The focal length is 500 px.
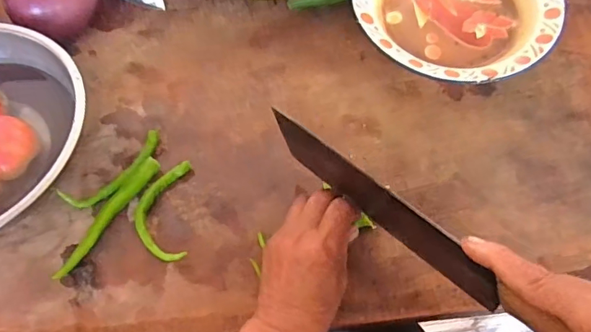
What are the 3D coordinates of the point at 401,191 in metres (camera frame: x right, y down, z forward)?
(0.098, 0.023, 0.458)

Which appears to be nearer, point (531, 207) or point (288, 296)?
point (288, 296)

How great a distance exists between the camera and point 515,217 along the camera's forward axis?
44.2 cm

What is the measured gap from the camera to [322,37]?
0.55m

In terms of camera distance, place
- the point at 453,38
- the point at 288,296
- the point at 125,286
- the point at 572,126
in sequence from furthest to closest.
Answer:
the point at 453,38 > the point at 572,126 > the point at 125,286 > the point at 288,296

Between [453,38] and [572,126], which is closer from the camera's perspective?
[572,126]

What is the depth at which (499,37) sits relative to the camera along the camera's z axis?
0.53m

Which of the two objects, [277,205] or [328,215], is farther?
[277,205]

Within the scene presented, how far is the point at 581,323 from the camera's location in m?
0.25

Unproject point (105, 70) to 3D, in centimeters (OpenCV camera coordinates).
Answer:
(-20.9, -10.5, 54.8)

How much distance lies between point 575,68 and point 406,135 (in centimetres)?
18.8

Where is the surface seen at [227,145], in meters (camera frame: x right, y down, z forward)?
(-0.068, -0.021, 0.499)

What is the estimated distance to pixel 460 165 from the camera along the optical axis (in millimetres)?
469

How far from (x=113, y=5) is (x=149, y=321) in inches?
14.64

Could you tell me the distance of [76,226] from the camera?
46.3 centimetres

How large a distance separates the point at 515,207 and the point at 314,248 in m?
0.20

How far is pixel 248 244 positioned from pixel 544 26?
0.36 meters

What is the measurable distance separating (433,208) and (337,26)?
23.5 centimetres

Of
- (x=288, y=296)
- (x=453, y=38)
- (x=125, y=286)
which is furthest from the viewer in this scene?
(x=453, y=38)

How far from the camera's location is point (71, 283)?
437 mm

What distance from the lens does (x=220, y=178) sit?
0.48 meters

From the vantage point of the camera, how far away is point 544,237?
432mm

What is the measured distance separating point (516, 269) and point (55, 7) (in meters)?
0.51
